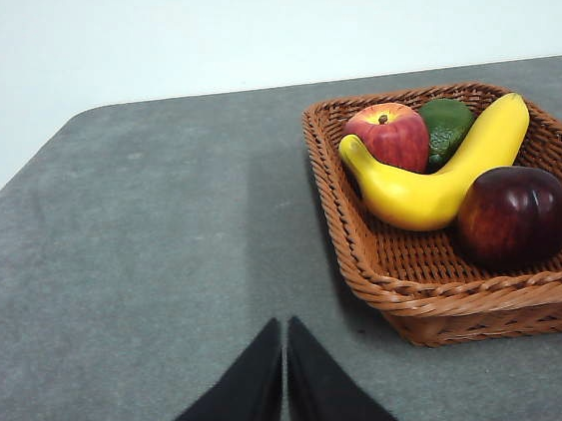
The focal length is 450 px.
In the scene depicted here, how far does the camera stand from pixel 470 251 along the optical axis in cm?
28.8

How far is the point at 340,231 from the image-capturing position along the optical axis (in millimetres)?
254

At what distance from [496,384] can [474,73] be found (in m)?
0.557

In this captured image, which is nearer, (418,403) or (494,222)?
(418,403)

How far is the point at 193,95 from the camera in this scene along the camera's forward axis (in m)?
0.707

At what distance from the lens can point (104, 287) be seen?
32.8 centimetres

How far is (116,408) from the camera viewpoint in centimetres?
24.1

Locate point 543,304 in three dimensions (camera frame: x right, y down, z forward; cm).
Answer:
(11.8, 4.2, 20.2)

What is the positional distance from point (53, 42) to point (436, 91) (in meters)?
0.533

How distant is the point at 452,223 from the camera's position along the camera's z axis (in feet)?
1.026

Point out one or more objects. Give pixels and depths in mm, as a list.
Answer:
- plum (512,216): 260 mm
- banana (437,177): 312 mm

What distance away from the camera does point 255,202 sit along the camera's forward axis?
414 millimetres

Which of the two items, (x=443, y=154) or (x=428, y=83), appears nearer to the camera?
(x=443, y=154)

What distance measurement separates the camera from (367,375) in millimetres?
243

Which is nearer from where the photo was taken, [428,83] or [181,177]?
[181,177]

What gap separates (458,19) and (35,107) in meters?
0.647

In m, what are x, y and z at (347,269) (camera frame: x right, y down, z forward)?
(0.034, 0.030, 0.228)

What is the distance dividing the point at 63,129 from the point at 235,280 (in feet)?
1.484
